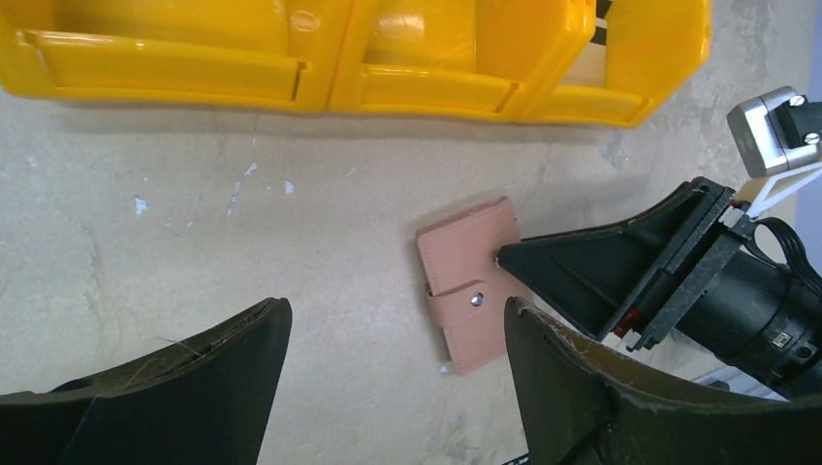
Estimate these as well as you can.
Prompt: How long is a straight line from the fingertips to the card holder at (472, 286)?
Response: My estimate: 0.136 metres.

